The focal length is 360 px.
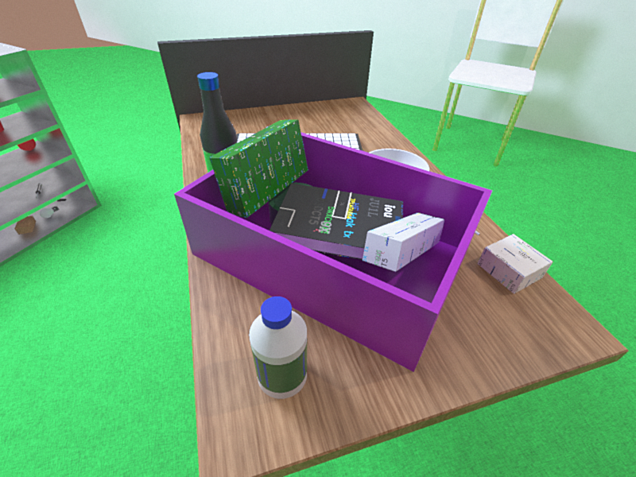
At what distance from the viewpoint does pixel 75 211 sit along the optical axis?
175.6 cm

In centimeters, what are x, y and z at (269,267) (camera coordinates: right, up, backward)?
(-6.4, -3.9, -47.8)

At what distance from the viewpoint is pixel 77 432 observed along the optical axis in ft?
3.388

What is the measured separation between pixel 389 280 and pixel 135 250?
1393 millimetres

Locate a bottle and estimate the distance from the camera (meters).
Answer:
(279, 348), 0.349 meters

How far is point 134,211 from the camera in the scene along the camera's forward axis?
70.61 inches

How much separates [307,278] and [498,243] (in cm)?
32.2

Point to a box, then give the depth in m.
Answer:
(401, 241), 0.414 m

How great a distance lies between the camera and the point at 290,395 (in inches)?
16.20

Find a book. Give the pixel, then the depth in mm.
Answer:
(332,219), 540 mm

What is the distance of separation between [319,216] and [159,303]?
3.534ft

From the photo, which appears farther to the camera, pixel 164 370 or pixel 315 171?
pixel 164 370

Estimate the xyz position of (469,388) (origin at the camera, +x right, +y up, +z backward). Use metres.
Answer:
(0.181, -0.179, -0.426)

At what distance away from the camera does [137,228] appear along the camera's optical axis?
1700mm

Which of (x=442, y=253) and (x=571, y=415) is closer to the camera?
(x=442, y=253)

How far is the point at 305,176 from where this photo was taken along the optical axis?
2.284 feet

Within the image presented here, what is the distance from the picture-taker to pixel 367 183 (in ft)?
2.052

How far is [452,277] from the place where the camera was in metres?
0.396

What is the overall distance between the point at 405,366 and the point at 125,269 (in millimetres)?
1410
